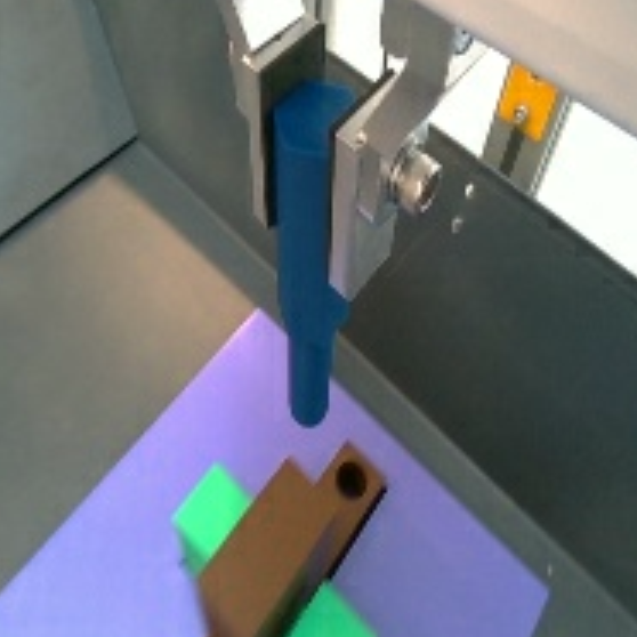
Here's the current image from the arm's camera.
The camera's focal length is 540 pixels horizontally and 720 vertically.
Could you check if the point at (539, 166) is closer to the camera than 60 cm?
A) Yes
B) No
A
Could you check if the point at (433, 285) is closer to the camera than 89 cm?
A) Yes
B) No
A
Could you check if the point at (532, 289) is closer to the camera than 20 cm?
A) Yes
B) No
B
